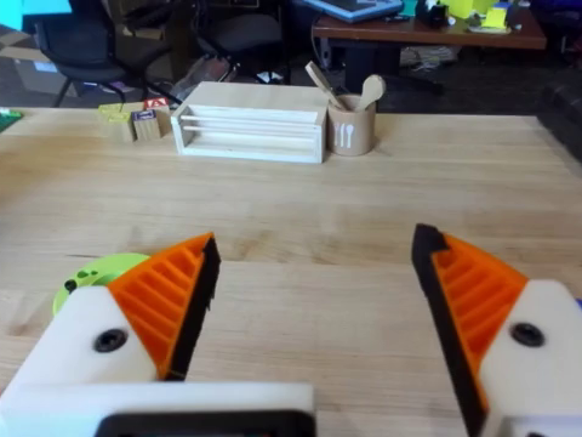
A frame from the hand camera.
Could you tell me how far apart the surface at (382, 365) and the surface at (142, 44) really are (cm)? ~232.3 centimetres
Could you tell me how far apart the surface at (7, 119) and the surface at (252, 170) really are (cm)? ~39.4 centimetres
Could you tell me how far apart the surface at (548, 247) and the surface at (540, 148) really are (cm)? ~19.4 centimetres
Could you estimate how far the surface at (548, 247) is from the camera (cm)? It's roughly 41.8 centimetres from the lens.
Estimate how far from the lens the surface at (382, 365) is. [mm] Estimated at 328 millimetres.
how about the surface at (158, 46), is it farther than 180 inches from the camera No
